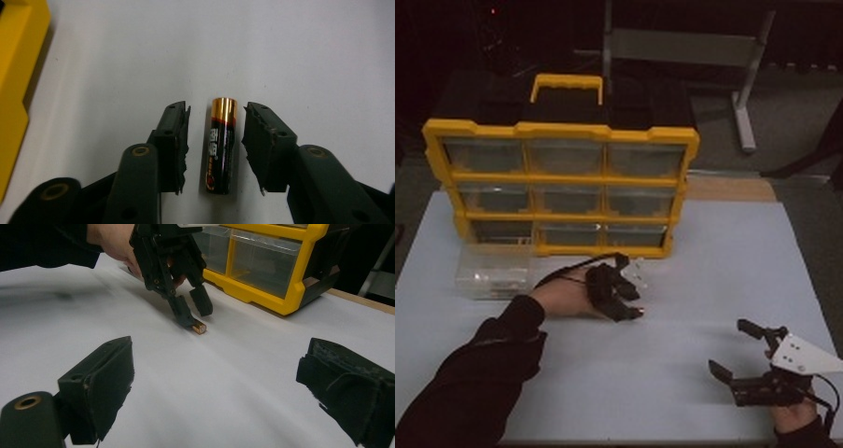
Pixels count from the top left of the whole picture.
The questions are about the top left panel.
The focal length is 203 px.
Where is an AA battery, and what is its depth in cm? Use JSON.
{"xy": [220, 144], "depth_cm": 10.4}
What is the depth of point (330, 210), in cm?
4.7
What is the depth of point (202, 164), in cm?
11.3
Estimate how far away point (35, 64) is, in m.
0.132
